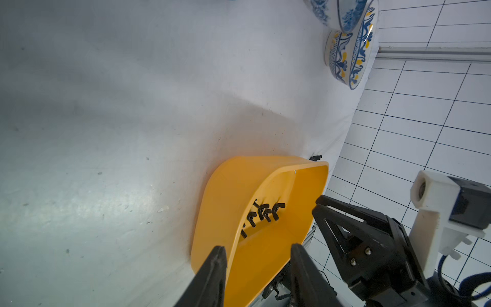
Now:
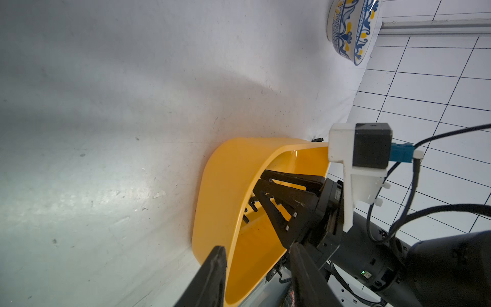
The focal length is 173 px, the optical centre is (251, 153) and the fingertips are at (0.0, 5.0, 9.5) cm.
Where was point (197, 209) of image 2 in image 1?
[197, 223]
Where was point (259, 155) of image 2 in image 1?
[259, 174]
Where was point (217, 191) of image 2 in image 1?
[217, 207]
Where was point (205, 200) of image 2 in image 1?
[205, 215]
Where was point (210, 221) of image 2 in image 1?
[209, 236]
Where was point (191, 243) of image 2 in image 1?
[189, 257]
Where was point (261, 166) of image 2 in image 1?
[261, 183]
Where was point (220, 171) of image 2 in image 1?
[221, 188]
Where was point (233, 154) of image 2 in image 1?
[233, 173]
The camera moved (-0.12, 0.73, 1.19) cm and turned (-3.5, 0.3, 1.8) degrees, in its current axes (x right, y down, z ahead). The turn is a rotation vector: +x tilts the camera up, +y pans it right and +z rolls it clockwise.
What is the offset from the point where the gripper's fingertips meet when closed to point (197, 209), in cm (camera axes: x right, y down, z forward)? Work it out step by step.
Same point in image 1: (197, 223)
Lens distortion: small
Without the rotation = (197, 223) rotated by (3.5, -0.3, -1.8) degrees = (199, 213)
Disparity in y = 213 - 209 = 4 px, too small to triangulate
Depth ≈ 16.9 cm
Right of the camera ≈ -5.3 cm
Down from the camera ≈ 5.1 cm
Offset = (right, down, depth) - fingertips = (-5.3, 5.1, 16.9) - (0.0, 5.0, 9.5) = (-5.3, 0.1, 7.4) cm
Between the fingers? no
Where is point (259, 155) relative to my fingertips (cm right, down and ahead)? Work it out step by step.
Same point in image 1: (259, 174)
Lens distortion: small, but non-square pixels can throw off triangulation
Depth ≈ 13.6 cm
Right of the camera = (x - centre x) × depth / focal length = (259 - 251) × 13.6 / 173 = 0.6 cm
Down from the camera = (y - centre y) × depth / focal length = (155 - 153) × 13.6 / 173 = 0.2 cm
Offset = (right, down, depth) - fingertips = (0.6, 0.2, 13.6) - (0.0, 5.0, 9.5) = (0.6, -4.8, 4.1) cm
Between the fingers? no
